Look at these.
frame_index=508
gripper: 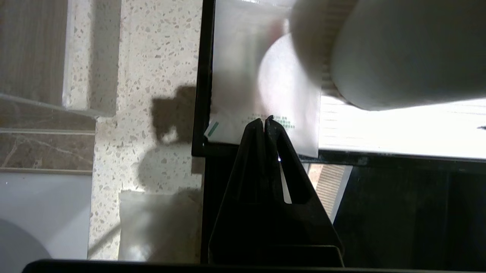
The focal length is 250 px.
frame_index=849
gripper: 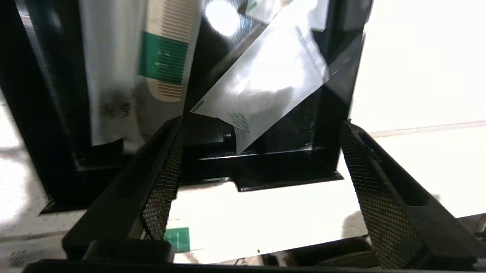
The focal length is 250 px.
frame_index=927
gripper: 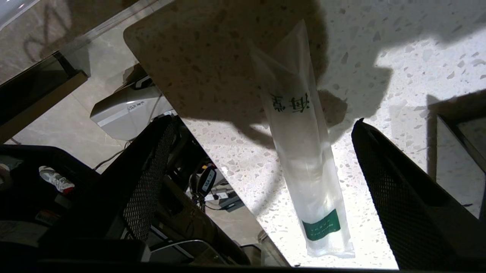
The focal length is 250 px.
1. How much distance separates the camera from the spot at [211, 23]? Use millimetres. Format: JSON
{"value_mm": 119}
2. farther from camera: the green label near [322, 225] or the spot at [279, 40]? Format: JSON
{"value": "green label near [322, 225]"}
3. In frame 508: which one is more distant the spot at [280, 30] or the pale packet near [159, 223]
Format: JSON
{"value": "pale packet near [159, 223]"}
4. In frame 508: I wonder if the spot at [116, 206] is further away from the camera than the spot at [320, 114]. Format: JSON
{"value": true}
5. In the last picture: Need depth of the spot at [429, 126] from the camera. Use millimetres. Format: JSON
{"value_mm": 137}
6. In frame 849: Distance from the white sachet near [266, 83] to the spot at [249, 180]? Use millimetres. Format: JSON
{"value_mm": 74}
